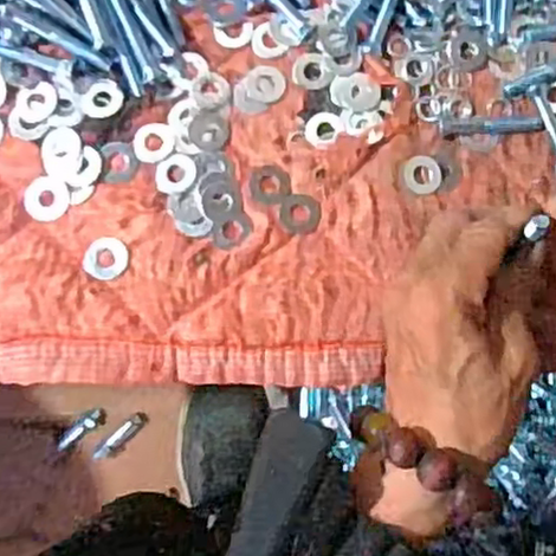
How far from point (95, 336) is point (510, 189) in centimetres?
23.0

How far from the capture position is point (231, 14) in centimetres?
42.9

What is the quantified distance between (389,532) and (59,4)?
11.96 inches

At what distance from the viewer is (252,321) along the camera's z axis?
0.422 metres

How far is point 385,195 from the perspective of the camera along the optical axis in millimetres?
418

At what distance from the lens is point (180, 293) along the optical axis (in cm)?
42.7

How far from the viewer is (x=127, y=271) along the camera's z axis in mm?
431

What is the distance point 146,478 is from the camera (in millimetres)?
891

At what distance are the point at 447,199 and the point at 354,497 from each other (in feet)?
0.525

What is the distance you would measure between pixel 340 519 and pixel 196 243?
15.8 cm

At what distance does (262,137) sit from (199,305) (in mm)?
94

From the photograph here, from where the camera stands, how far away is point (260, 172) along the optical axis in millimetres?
428

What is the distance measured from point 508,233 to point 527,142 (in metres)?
0.073

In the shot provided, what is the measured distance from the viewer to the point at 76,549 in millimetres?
409

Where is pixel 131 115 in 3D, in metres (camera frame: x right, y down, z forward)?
(-0.076, -0.088, 0.434)

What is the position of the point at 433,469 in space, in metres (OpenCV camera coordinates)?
(0.068, 0.081, 0.345)

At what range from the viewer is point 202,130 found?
1.416ft

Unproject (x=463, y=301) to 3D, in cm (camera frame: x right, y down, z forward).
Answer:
(8.4, 1.0, 35.1)
